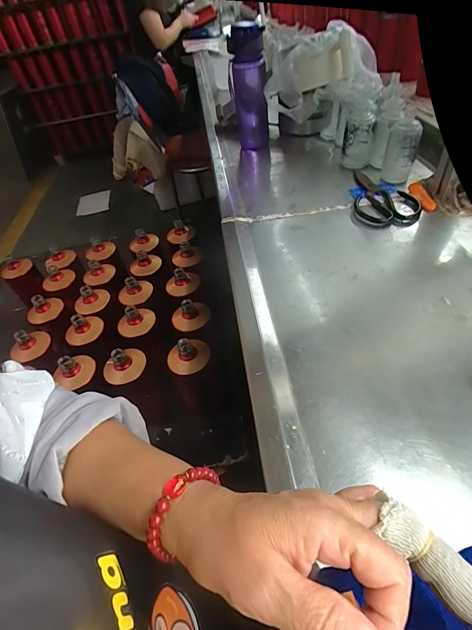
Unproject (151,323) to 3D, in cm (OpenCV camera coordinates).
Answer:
(-17.5, 1.7, 69.7)

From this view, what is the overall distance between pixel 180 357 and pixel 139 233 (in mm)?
429

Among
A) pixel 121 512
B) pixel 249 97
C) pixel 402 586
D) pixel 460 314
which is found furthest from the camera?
pixel 249 97

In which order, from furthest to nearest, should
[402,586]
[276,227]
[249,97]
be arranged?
[249,97]
[276,227]
[402,586]

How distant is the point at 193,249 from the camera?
2.776 ft

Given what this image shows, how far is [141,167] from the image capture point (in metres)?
1.435

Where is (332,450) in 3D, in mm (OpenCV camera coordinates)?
(88, 123, 307)

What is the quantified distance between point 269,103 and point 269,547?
35.07 inches

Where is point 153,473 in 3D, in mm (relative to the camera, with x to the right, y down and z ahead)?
(-53, 102, 217)

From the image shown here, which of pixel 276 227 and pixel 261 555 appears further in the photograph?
pixel 276 227

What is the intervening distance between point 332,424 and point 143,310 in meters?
0.509

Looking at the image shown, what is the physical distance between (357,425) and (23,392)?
295 millimetres

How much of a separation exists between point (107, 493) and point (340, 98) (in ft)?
2.732

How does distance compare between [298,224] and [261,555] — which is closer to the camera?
[261,555]

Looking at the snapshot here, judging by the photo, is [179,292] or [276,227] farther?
[179,292]

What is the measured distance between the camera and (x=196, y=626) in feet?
0.850

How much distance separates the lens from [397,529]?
0.174 m

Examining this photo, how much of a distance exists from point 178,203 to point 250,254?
5.321 ft

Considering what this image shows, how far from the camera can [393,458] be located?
29.6 centimetres

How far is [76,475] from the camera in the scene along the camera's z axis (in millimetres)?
239

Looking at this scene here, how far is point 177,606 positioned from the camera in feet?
0.822

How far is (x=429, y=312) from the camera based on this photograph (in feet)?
2.283

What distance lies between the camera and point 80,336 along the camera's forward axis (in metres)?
0.698
